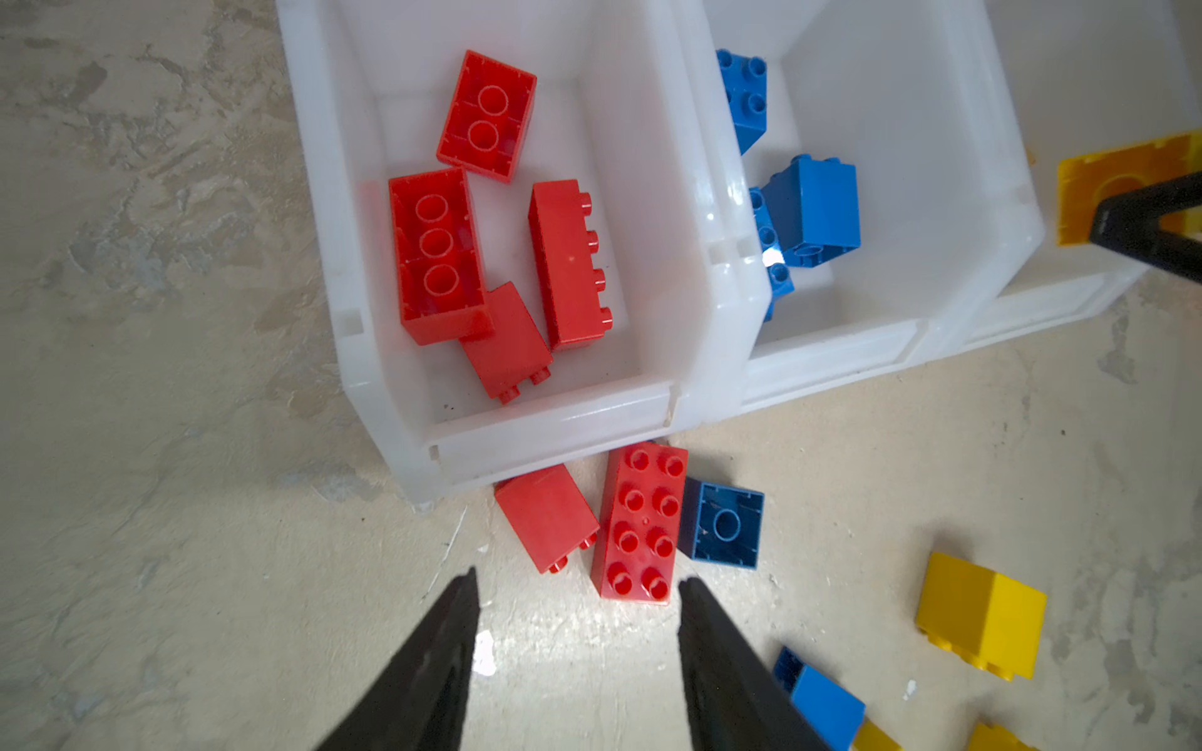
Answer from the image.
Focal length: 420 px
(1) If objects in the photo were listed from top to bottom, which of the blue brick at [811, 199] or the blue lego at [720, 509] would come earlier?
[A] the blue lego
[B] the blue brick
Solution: [B] the blue brick
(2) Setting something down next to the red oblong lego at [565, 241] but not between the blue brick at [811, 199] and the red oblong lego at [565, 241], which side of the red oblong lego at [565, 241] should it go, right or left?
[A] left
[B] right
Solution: [A] left
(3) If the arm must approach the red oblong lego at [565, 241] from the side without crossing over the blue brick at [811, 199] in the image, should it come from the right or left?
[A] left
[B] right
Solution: [A] left
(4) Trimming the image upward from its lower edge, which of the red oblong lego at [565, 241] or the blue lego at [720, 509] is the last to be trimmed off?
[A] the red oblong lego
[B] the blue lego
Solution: [A] the red oblong lego
